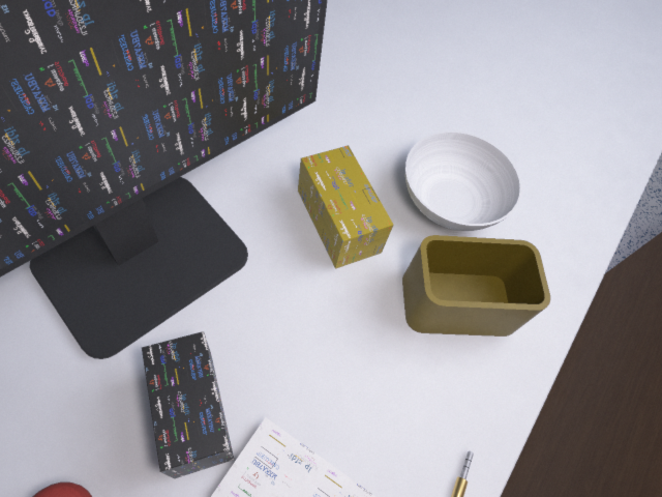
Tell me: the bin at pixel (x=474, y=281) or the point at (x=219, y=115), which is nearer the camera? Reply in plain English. In the depth comparison of the bin at pixel (x=474, y=281) and the point at (x=219, y=115), the closer one is the point at (x=219, y=115).
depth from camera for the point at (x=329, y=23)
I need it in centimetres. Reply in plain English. The camera is separated from the point at (x=329, y=23) by 86.0 cm.
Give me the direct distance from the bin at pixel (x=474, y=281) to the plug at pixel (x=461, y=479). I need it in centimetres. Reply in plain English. The distance of the bin at pixel (x=474, y=281) from the plug at pixel (x=461, y=479) is about 23.9 cm.
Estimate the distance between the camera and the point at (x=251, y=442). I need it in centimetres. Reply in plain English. Relative to the camera, the point at (x=251, y=442) sits at a depth of 49.4 cm.
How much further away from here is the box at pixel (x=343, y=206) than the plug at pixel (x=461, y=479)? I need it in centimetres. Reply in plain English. The depth of the box at pixel (x=343, y=206) exceeds that of the plug at pixel (x=461, y=479) by 7.8 cm.
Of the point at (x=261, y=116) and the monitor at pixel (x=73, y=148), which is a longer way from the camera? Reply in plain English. Given the point at (x=261, y=116) and the monitor at pixel (x=73, y=148), the farther one from the lens is the point at (x=261, y=116).
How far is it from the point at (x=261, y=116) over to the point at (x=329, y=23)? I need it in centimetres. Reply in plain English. distance from the point at (x=261, y=116) to the point at (x=329, y=23) is roughly 41.0 cm
